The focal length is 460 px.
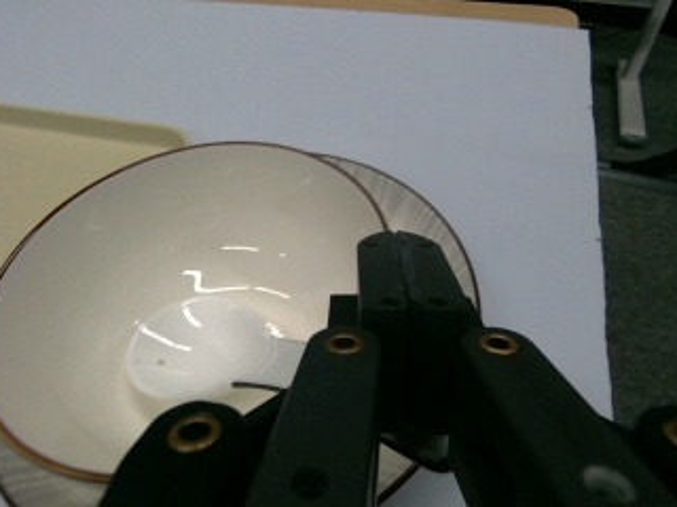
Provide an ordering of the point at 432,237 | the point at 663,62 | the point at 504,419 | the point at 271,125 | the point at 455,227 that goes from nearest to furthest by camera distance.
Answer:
the point at 504,419, the point at 432,237, the point at 455,227, the point at 271,125, the point at 663,62

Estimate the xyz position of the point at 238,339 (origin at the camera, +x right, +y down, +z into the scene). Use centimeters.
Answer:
(-3.9, 3.4, 18.3)

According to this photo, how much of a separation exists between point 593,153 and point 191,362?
0.253m

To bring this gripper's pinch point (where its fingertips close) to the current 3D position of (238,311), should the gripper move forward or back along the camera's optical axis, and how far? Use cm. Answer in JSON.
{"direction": "forward", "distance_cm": 7.5}

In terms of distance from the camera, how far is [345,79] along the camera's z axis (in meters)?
0.347

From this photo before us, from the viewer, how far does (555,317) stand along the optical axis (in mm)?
202

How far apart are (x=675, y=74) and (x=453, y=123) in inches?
74.18

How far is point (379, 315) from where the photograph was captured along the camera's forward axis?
8.0 cm

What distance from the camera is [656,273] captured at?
1.068 meters

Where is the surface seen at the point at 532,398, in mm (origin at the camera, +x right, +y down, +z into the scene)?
(25, 19, 59)

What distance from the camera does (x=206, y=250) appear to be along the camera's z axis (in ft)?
0.594

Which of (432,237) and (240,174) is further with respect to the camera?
(432,237)

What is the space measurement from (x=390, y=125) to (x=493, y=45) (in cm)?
14.0

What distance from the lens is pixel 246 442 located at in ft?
0.198

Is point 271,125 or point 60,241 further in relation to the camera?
point 271,125

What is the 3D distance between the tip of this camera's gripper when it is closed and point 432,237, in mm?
89

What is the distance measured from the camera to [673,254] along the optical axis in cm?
110.0

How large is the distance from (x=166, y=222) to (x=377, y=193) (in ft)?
0.308

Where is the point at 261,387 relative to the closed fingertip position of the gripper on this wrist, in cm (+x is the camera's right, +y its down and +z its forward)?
(-4.1, 4.3, 5.7)

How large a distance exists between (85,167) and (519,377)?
0.300 m

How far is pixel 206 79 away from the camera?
358mm

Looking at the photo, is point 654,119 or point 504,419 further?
point 654,119

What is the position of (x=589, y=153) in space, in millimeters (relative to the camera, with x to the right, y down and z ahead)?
(153, -61, 274)

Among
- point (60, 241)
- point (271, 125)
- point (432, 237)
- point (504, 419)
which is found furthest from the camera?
point (271, 125)

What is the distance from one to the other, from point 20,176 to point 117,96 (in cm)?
9.8

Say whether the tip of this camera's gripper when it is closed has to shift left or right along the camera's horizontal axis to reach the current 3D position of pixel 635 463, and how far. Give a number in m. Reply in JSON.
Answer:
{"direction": "right", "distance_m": 0.019}

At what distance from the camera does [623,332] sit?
3.196ft
